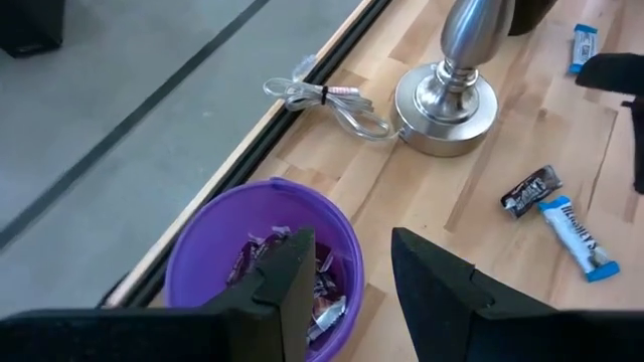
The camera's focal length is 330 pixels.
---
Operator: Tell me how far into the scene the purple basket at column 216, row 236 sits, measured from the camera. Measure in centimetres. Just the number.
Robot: 28.5
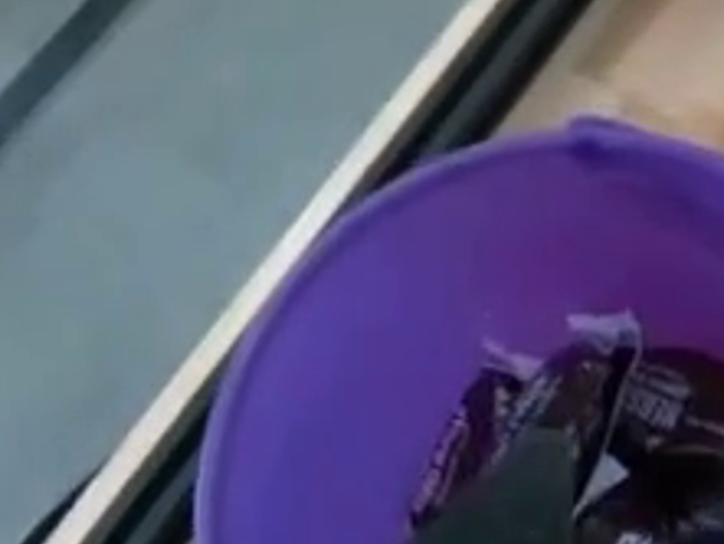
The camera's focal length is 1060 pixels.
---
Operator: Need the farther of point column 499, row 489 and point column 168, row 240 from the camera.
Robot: point column 168, row 240
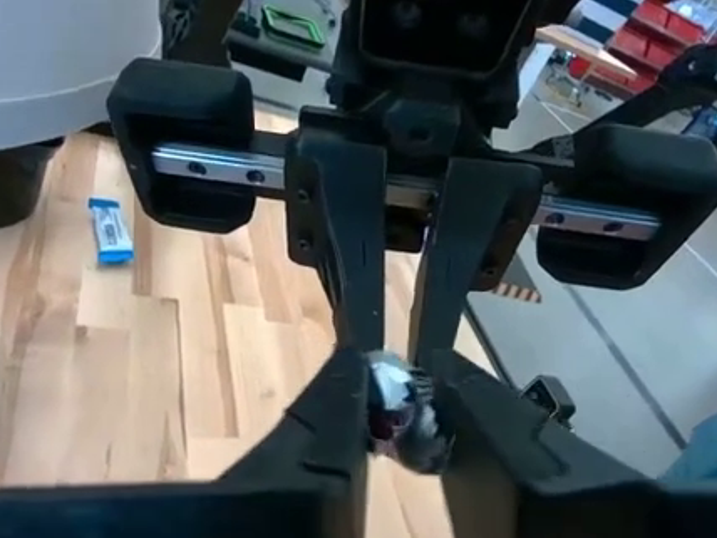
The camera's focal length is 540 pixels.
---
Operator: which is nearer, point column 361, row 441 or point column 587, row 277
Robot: point column 361, row 441
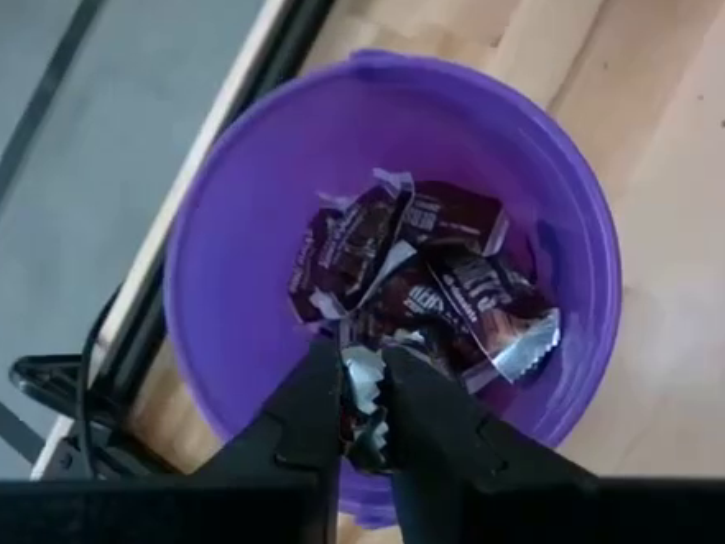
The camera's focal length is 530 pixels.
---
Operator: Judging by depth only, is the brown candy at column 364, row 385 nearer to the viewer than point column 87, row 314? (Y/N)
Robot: Y
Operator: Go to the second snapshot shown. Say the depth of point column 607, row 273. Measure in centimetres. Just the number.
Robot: 26.4
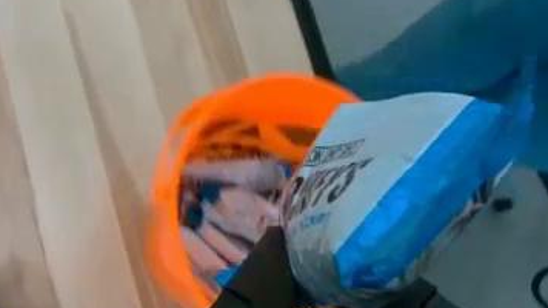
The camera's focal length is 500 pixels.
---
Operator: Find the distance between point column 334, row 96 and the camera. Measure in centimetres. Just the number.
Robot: 27.9
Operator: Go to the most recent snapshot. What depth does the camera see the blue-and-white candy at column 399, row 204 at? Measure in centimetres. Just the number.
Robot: 6.9
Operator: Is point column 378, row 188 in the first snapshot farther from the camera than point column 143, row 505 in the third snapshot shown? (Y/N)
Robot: Y
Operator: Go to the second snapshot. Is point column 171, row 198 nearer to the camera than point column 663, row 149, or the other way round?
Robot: point column 663, row 149
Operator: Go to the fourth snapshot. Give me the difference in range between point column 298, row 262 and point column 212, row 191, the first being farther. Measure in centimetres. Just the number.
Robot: 5.9
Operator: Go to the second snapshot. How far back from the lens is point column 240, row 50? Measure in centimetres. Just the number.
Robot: 154.5
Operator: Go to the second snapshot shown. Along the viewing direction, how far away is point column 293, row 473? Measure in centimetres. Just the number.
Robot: 24.3
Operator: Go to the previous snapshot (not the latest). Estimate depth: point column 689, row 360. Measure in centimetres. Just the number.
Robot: 25.5
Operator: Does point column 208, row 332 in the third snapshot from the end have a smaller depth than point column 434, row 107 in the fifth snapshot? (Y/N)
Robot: N
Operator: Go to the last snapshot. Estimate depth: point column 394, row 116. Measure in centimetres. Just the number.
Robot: 8.6
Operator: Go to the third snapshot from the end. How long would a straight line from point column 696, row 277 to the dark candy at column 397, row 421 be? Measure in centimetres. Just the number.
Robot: 415.9
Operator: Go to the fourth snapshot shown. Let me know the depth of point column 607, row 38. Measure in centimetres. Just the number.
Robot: 27.6
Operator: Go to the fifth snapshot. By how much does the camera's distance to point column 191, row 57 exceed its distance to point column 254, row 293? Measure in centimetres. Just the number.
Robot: 29.6
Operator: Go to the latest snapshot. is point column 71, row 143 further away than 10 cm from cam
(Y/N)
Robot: Y
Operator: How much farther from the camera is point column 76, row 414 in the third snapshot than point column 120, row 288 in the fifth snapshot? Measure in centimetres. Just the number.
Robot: 9.6
